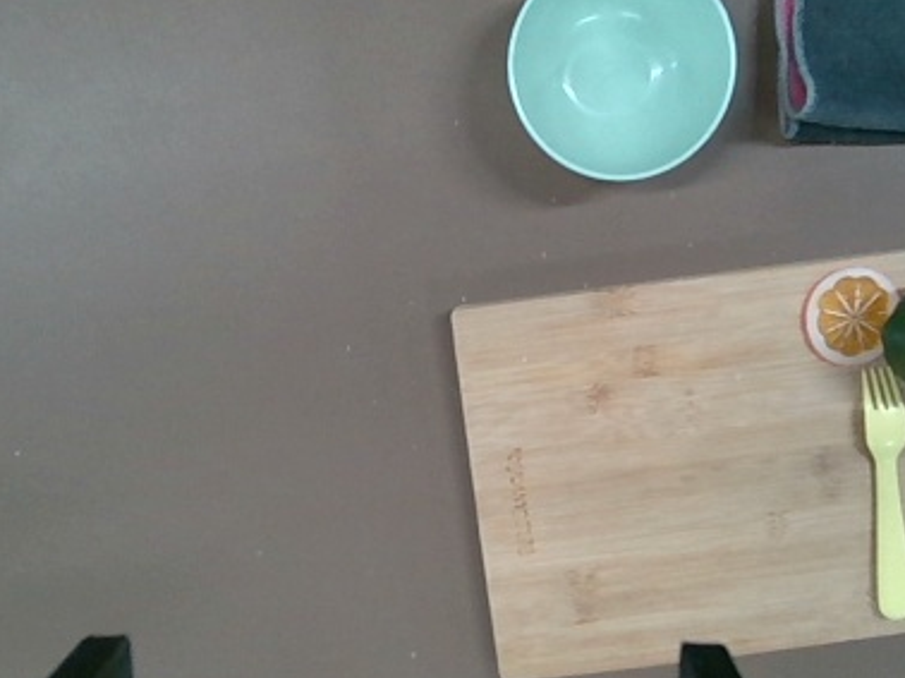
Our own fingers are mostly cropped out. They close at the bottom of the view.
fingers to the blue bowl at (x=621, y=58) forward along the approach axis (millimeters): 376
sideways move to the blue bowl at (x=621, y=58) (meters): right: 0.096
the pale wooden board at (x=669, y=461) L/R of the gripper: right
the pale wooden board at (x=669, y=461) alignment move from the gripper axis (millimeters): right: 130 and down: 65
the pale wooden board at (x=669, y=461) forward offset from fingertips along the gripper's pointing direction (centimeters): 38.3
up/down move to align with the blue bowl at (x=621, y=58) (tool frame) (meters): up: 0.168
